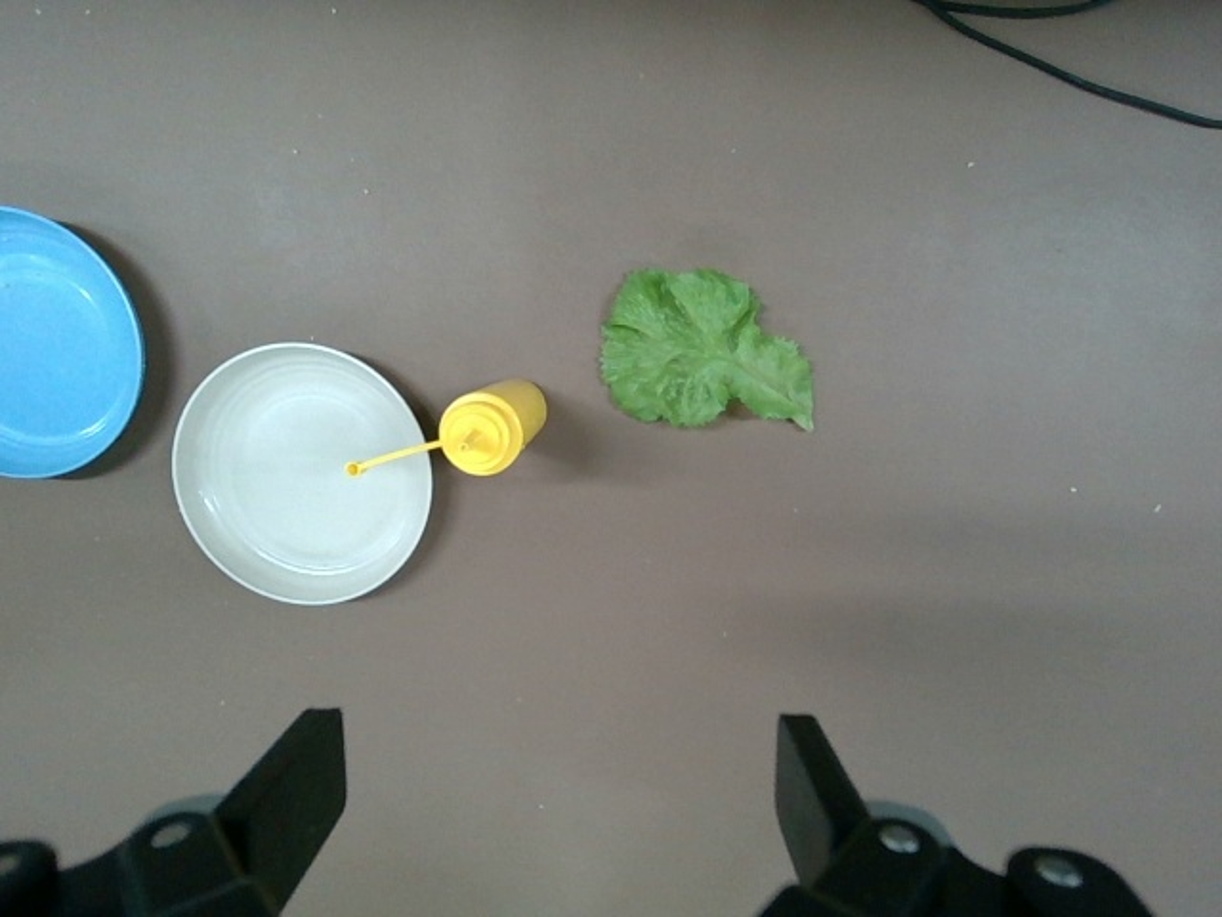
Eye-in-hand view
The camera defines the axes x right, y down, z forward. What's the position of the yellow squeeze bottle relative to it in cm? Answer: [-6.7, -1.9, 40.6]
Relative to the camera, where is the lettuce leaf? Axes are x right, y down, z forward; units are cm. Answer: [5.9, -8.1, 53.1]
